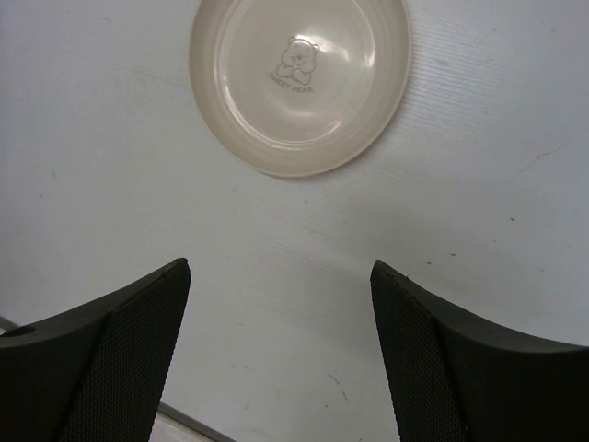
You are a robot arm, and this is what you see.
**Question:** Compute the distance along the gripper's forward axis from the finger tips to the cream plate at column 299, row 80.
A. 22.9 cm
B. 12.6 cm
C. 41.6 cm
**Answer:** A

